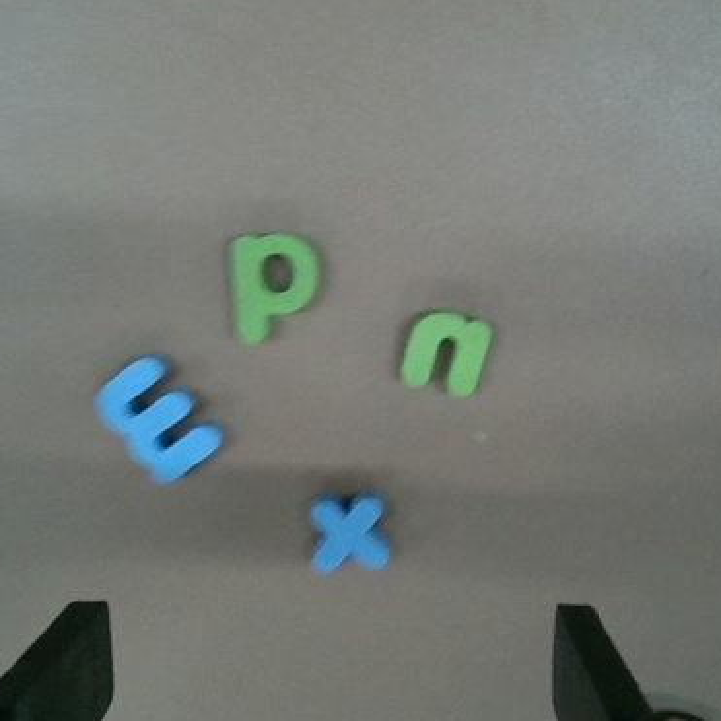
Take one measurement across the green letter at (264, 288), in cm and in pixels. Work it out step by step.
True size ~ 2.5 cm
Edge pixels: (232, 288), (315, 288)
Size in the image = 315 - 232 = 83 px
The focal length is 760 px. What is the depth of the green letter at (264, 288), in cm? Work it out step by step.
Distance = focal length * true size / size in the image = 760 * 2.5 / 83 = 22.9 cm
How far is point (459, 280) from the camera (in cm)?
23.2
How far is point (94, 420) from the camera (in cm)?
23.8
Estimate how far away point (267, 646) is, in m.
0.258
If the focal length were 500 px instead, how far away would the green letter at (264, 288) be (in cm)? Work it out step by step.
Distance = focal length * true size / size in the image = 500 * 2.5 / 83 = 15.1 cm
